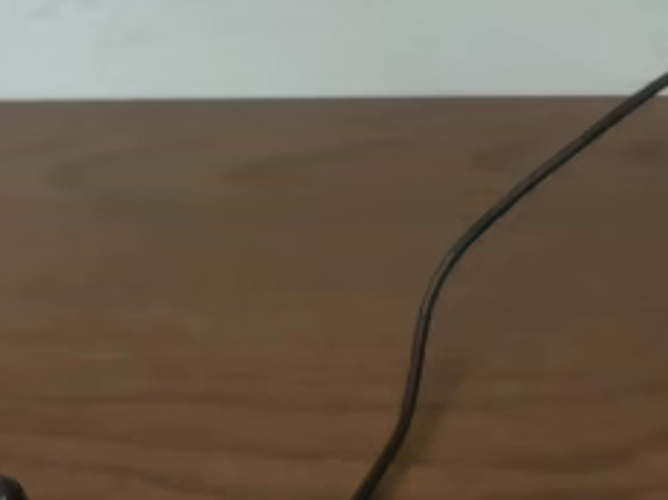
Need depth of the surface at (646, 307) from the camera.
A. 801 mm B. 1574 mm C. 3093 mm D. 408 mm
D
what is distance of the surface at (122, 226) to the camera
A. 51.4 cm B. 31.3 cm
A
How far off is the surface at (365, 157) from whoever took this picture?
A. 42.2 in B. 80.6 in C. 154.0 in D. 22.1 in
D
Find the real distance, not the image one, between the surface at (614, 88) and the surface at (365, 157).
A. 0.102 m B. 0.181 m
B
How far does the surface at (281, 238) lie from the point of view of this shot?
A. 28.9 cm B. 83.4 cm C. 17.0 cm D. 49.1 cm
D
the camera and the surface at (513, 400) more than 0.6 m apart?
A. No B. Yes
A
